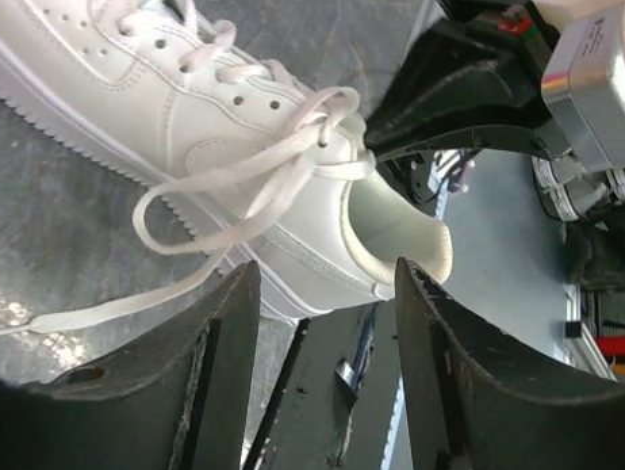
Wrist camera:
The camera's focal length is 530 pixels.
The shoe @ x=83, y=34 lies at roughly 0.207m from the camera.
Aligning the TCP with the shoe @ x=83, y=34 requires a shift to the left.
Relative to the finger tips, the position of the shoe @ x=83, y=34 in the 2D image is higher.
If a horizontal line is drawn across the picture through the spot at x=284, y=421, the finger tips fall above it.
